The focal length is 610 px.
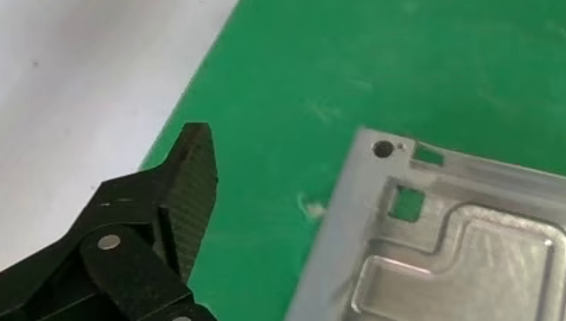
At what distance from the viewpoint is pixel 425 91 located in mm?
280

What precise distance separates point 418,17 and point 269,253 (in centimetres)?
14.1

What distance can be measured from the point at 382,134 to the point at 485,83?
5.6 centimetres

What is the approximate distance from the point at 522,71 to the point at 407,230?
9.7 centimetres

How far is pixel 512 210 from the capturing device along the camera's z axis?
0.24m

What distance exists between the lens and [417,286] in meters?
0.24

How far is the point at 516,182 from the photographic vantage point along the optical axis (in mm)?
247

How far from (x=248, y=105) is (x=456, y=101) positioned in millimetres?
100

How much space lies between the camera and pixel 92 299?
0.359 feet

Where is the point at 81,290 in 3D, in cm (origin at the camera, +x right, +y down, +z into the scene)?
(-3.4, 2.2, 11.0)

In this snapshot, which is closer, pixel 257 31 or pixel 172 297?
pixel 172 297

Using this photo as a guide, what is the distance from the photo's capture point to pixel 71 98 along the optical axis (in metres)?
0.34

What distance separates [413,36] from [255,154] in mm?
98

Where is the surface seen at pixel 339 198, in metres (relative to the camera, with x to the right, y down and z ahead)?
(0.025, 0.016, 0.261)

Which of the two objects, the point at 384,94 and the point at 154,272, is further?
the point at 384,94

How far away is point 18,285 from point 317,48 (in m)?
0.22

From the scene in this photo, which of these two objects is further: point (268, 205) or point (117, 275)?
point (268, 205)

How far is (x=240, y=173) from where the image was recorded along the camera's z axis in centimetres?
28.3

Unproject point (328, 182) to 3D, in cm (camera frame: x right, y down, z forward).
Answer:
(2.1, 0.9, 27.0)

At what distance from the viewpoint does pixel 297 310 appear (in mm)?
244

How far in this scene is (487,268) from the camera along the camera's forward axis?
235 mm
